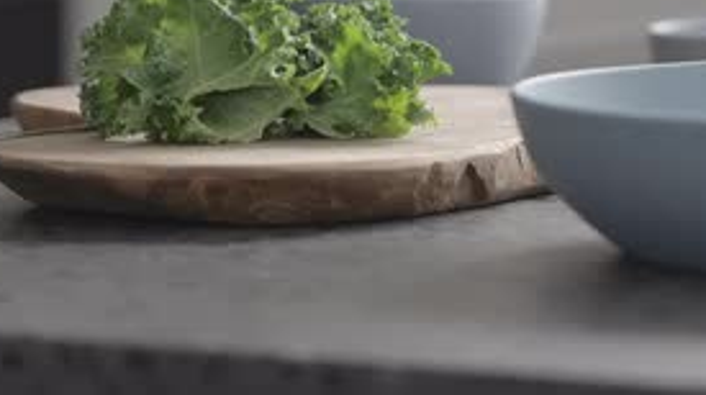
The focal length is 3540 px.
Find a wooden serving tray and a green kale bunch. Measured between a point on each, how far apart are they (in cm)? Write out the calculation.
Wooden serving tray: at (270, 168), depth: about 128.6 cm
Green kale bunch: at (250, 65), depth: about 136.2 cm
Difference across the image: about 3.8 cm
Depth difference = 136.2 - 128.6 = 7.6 cm
Straight-line distance = sqrt(difference across the image^2 + depth difference^2) = sqrt(3.8^2 + 7.6^2) = 8.5 cm
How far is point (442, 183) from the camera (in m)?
1.313
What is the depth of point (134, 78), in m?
1.366
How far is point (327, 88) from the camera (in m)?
1.376
